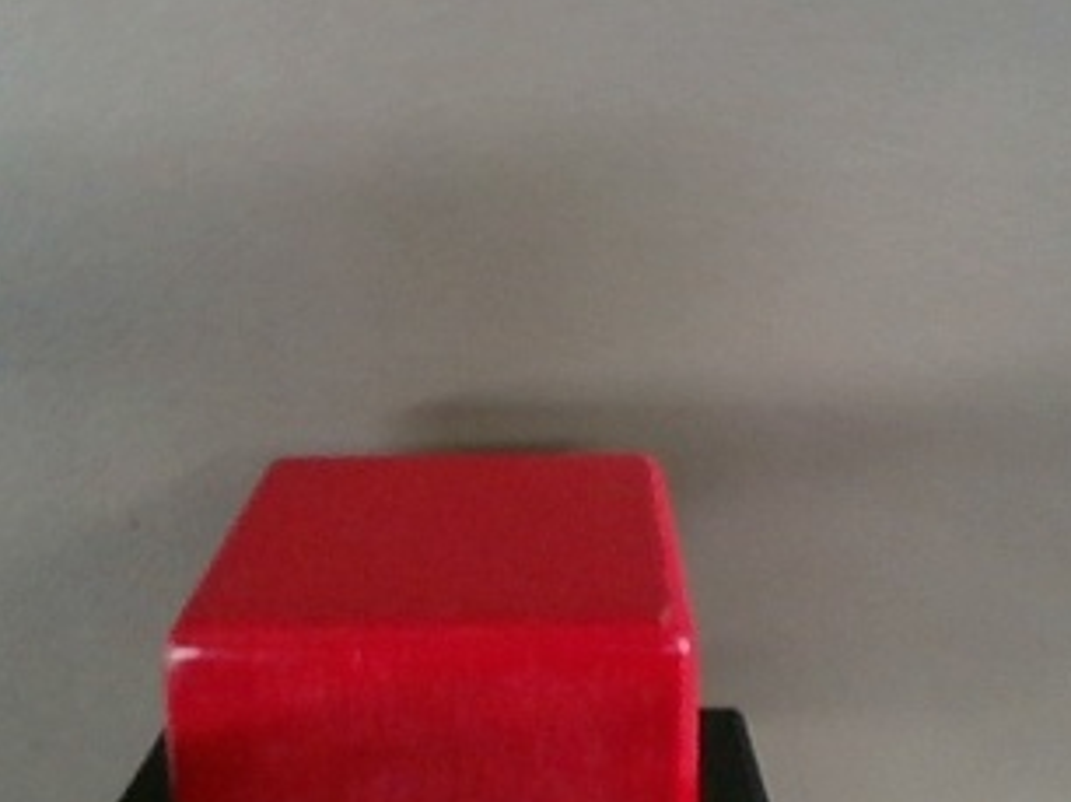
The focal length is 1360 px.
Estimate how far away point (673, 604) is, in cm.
13.0
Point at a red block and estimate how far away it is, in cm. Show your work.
Pixel: (435, 653)
Endpoints: (173, 768), (694, 768)
Size in pixels = 694 - 173 = 521 px
Real size ≈ 4.9 cm
Distance from the camera = focal length * real size / size in pixels = 1360 * 4.9 / 521 = 12.8 cm
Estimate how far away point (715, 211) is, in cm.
17.8
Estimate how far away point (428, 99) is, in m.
0.18
